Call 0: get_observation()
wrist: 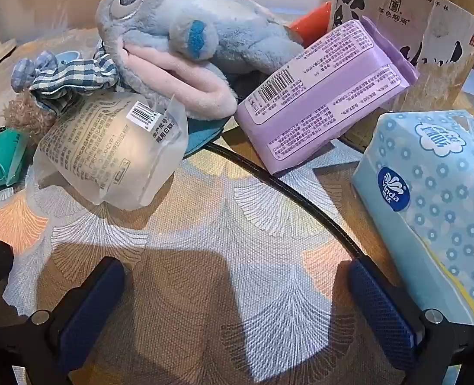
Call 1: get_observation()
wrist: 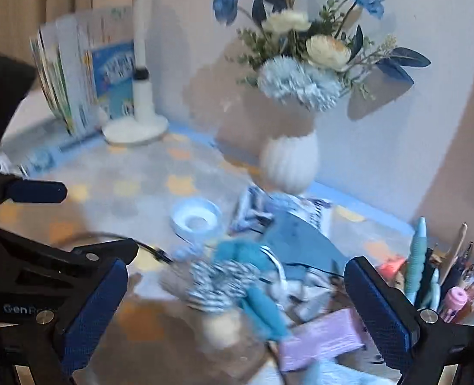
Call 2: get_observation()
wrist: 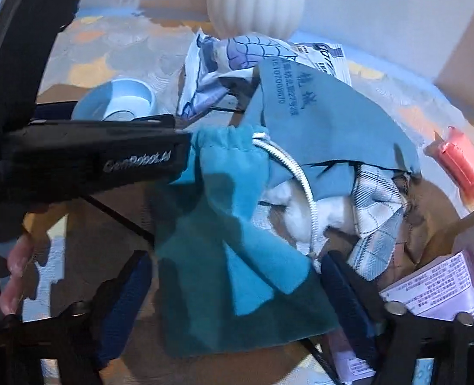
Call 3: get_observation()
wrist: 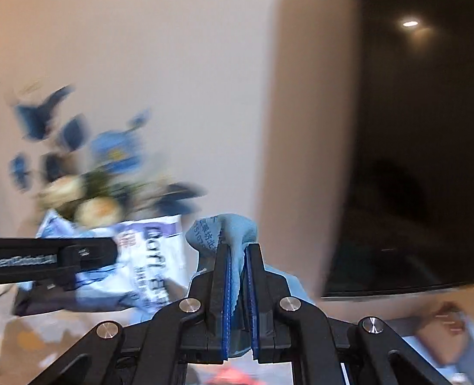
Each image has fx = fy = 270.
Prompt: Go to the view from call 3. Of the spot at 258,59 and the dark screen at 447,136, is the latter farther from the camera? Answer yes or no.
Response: no

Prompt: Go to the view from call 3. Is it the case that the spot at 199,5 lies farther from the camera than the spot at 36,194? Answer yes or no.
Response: no

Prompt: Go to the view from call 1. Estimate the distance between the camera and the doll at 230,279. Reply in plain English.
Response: The doll at 230,279 is at a depth of 23.8 cm.

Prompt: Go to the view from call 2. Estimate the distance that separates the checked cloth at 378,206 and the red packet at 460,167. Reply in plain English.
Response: The distance from the checked cloth at 378,206 to the red packet at 460,167 is 11.7 cm.

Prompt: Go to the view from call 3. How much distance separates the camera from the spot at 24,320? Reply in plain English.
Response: The spot at 24,320 has a depth from the camera of 33.1 cm.

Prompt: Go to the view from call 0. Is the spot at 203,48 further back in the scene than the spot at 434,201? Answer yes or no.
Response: yes

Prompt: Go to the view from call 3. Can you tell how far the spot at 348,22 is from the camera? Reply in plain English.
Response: The range from the camera to the spot at 348,22 is 29.4 cm.

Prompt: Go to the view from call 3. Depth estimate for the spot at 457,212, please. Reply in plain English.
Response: Measured from the camera, the spot at 457,212 is 25.5 cm away.

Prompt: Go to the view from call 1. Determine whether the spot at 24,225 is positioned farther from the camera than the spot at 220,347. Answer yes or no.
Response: yes

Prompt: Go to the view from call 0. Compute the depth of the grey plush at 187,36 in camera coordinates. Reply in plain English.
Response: The grey plush at 187,36 lies at roughly 10.5 cm from the camera.

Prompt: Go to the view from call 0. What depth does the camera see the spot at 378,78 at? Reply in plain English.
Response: Looking through the camera, the spot at 378,78 is about 9.7 cm away.

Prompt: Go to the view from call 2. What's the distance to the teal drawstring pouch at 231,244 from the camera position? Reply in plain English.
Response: The image puts the teal drawstring pouch at 231,244 at a depth of 12.1 cm.

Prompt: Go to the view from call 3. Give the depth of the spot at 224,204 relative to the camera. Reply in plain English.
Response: The image puts the spot at 224,204 at a depth of 38.2 cm.

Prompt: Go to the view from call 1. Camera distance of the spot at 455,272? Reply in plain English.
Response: The distance between the lens and the spot at 455,272 is 15.7 cm.

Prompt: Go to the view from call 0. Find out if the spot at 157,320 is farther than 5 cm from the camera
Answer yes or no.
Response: yes

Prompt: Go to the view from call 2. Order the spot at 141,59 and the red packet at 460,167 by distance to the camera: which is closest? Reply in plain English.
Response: Measured from the camera, the closer of the spot at 141,59 and the red packet at 460,167 is the red packet at 460,167.

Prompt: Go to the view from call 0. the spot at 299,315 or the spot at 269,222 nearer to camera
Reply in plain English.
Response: When the spot at 299,315 and the spot at 269,222 are compared by distance to the camera, the closer is the spot at 299,315.

